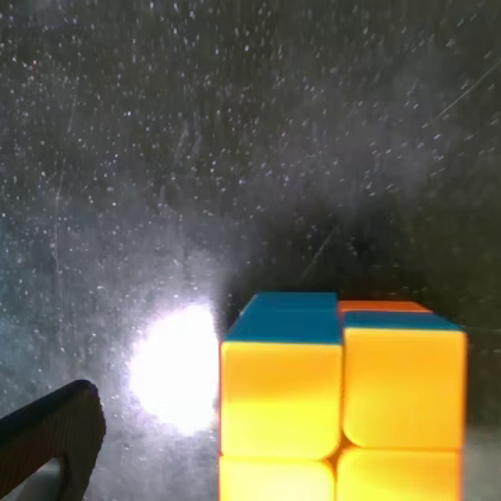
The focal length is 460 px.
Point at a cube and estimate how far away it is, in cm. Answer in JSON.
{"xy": [407, 347], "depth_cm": 9.2}
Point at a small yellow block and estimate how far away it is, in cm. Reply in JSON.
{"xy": [255, 479], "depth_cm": 9.3}
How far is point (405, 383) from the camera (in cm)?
9.2
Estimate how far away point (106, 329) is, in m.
0.15
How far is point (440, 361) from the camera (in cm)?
9.2
